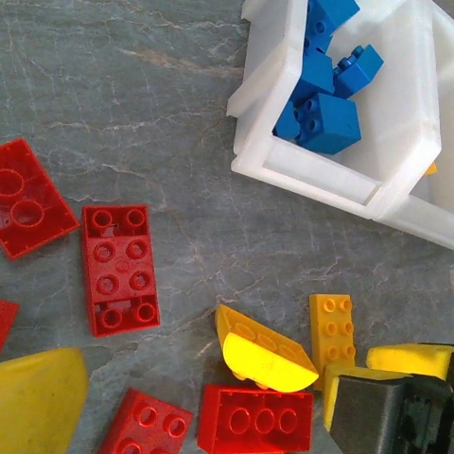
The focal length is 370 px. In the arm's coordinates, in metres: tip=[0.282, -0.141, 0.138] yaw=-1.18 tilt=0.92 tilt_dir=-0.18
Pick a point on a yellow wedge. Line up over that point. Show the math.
Yellow wedge: pixel (266, 352)
Where the gripper would land: (129, 351)
Offset right in the picture ≈ 0.061 m
Offset up in the picture ≈ -0.001 m
Picture right, in the arm's axes = (cos(yaw), sin(yaw)) = (cos(-1.18), sin(-1.18)) = (0.381, -0.925)
Picture up, in the arm's axes = (-sin(yaw), cos(yaw)) = (0.925, 0.381)
Move = offset right * picture right + offset up * picture up = 0.061 * (0.381, -0.925) + (-0.001) * (0.925, 0.381) = (0.022, -0.057) m
Goal = tip + move = (0.282, -0.141) + (0.022, -0.057) = (0.304, -0.198) m
Distance to move = sqrt(0.022^2 + (-0.057)^2) = 0.061 m
Lined up before the move (within 0.02 m)? 0.061 >= 0.02, so no
